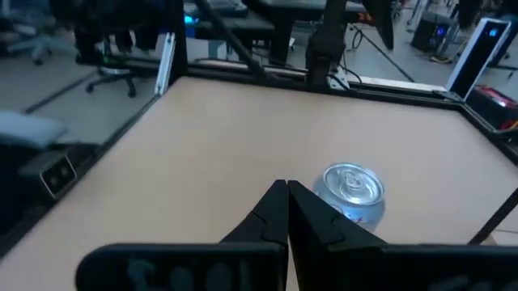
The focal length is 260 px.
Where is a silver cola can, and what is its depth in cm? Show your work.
Location: (348, 187)
Opposite edges: (325, 170), (384, 212)
Apparent size = √((384 - 325)² + (212 - 170)²) = 72 px
Real size ≈ 6.1 cm
Distance = focal length · real size / apparent size = 260 · 6.1 / 72 = 22.0 cm
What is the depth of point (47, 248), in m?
0.28
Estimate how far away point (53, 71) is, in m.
2.68
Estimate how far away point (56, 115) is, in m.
2.02
